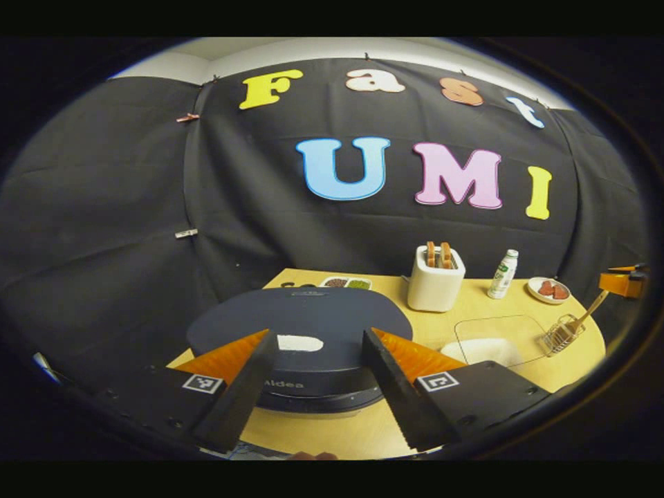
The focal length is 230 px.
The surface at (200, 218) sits 91.2 cm from the camera.
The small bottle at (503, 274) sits 52.6 cm from the camera.
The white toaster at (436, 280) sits 52.2 cm from the camera.
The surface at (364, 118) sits 68.7 cm from the camera.
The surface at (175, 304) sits 84.7 cm from the camera.
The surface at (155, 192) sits 69.9 cm from the camera.
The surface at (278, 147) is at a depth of 78.4 cm.
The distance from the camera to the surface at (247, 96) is 71.6 cm.
